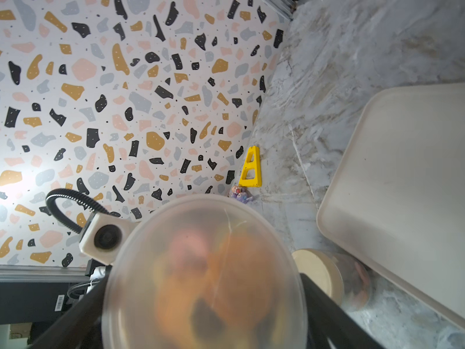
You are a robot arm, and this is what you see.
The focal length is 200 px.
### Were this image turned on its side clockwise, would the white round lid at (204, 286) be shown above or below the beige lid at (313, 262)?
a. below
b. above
b

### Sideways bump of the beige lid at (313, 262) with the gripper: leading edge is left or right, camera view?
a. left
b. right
b

